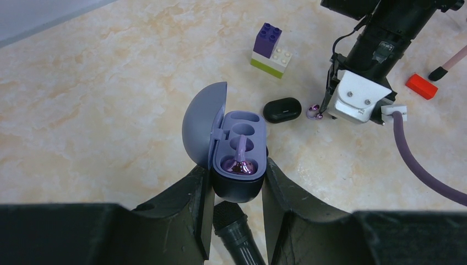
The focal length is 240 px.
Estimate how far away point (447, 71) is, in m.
0.444
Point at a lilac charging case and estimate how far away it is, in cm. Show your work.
Pixel: (213, 130)
Edge pixels: (196, 95), (261, 185)
Apparent size = sqrt((261 - 196)^2 + (185 - 95)^2) = 111 px
Actual size: about 6.2 cm
Depth = focal length * actual size / apparent size = 240 * 6.2 / 111 = 13.4 cm
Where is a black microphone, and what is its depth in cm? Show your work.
Pixel: (232, 230)
Edge pixels: (222, 241), (250, 230)
Apparent size = sqrt((250 - 222)^2 + (241 - 230)^2) = 30 px
Actual size: about 3.9 cm
Depth = focal length * actual size / apparent size = 240 * 3.9 / 30 = 31.2 cm
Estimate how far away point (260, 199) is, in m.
0.369
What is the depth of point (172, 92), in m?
0.415
